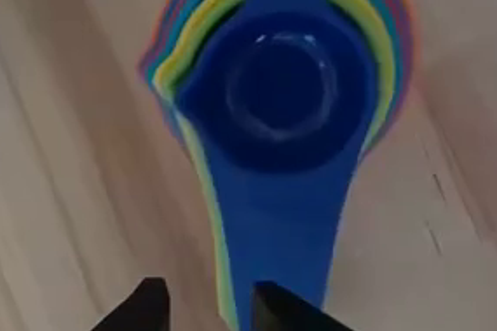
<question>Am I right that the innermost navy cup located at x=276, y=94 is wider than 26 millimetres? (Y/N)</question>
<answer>Y</answer>
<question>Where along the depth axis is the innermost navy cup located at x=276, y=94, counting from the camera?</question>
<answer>about 168 millimetres</answer>
